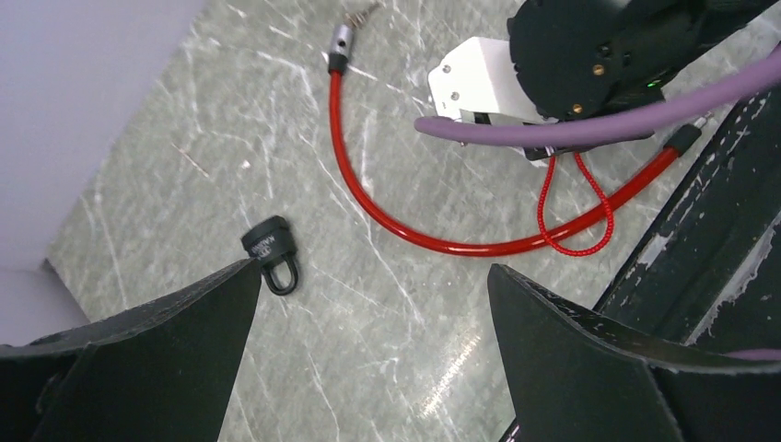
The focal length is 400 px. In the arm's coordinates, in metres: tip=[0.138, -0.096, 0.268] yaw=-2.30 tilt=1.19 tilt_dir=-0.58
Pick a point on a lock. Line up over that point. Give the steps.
Lock: at (267, 241)
Where the gripper would land: (479, 310)
Offset right in the image ≈ -0.233 m
Offset up in the image ≈ 0.080 m
Image right, in the arm's axes = (cos(yaw), sin(yaw)) = (cos(-2.30), sin(-2.30)) = (-0.666, -0.746)
Image up, in the arm's axes = (-sin(yaw), cos(yaw)) = (0.746, -0.666)
Move = offset right × image right + offset up × image up = -0.233 × (-0.666, -0.746) + 0.080 × (0.746, -0.666) = (0.215, 0.121) m
New position = tip + move = (0.138, -0.096) + (0.215, 0.121) = (0.353, 0.025) m
Distance to move = √(0.215² + 0.121²) = 0.247 m
Lined up already (within 0.02 m)? 0.247 ≥ 0.02, so no
